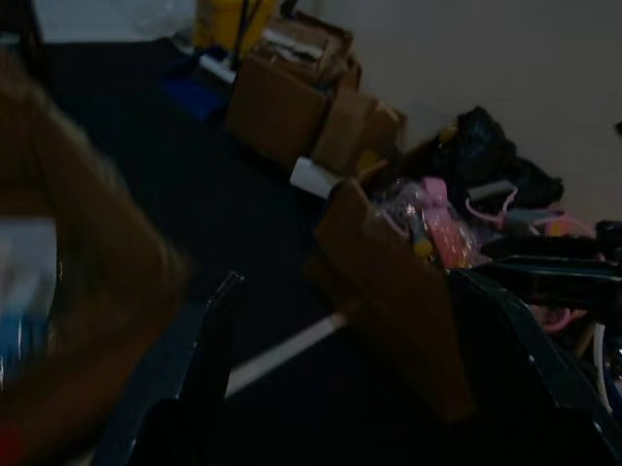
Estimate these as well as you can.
### Estimate depth: the spot at [4, 144].
a. 9 cm
b. 19 cm
c. 41 cm
d. 89 cm
c

### What distance separates the spot at [499, 138] from the camera?
a. 54 cm
b. 91 cm
b

### If I'm looking through this camera, how far away is the spot at [322, 249]?
a. 56 cm
b. 34 cm
c. 21 cm
d. 92 cm
d

### Estimate how far the spot at [158, 363] lies from the spot at [257, 44] in the physical scene.
a. 114 cm
b. 56 cm
a

